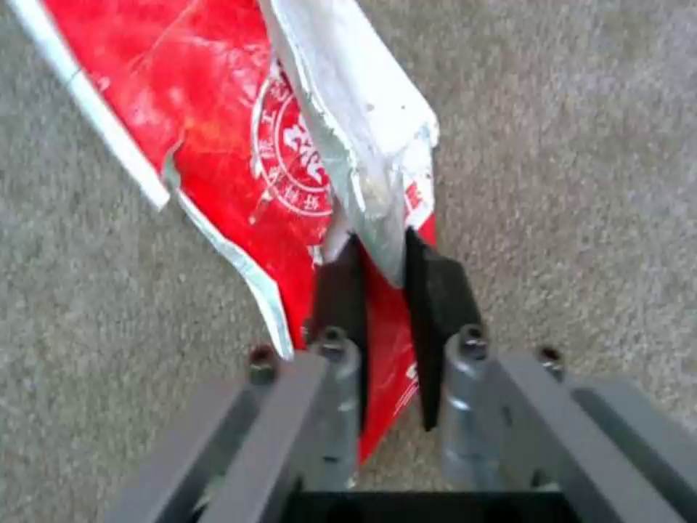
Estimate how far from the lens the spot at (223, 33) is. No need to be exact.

14 centimeters

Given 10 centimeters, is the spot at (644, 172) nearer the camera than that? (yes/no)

no

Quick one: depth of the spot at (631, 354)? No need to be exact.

15 centimeters

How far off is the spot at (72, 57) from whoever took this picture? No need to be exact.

13 centimeters

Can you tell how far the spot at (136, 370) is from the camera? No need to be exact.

13 centimeters

